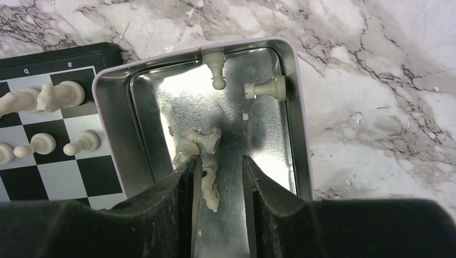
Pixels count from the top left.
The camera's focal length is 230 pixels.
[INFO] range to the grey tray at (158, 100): 0.177 meters
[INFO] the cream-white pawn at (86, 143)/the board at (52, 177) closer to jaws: the cream-white pawn
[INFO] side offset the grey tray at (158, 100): left: 0.048 meters
